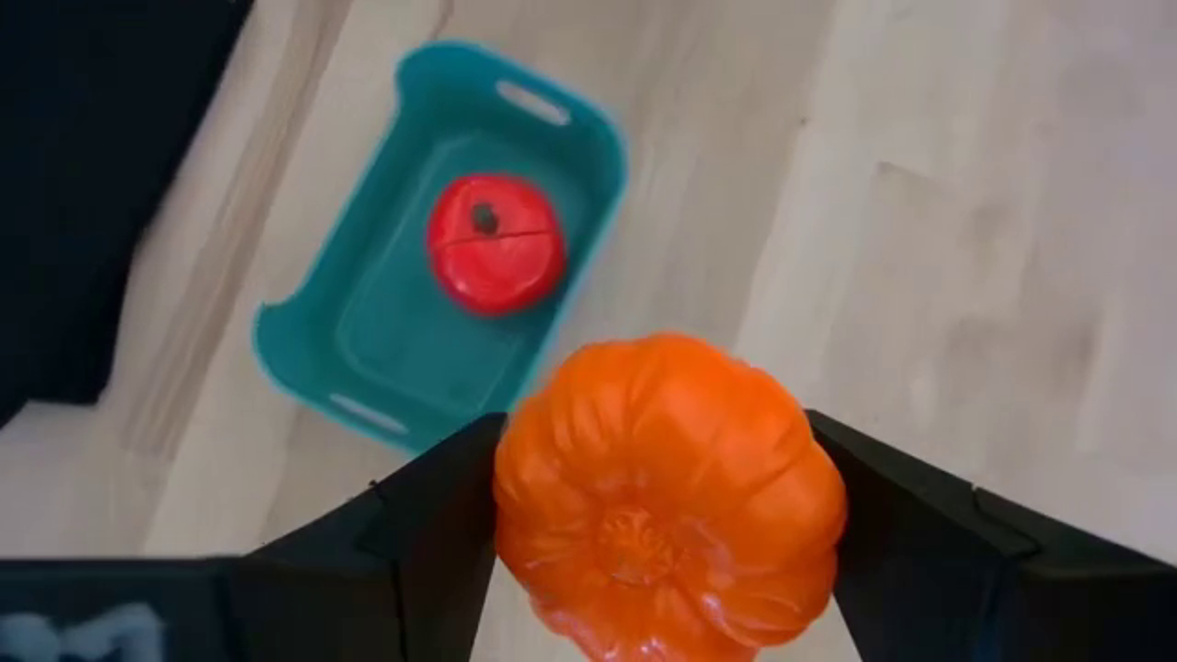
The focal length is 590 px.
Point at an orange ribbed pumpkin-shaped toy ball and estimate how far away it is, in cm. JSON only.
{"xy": [666, 495], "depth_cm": 8.4}
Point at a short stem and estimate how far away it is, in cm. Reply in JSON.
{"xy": [486, 216], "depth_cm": 26.0}
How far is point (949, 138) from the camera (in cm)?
34.7
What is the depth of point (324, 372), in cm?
26.4
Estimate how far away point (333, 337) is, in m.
0.283
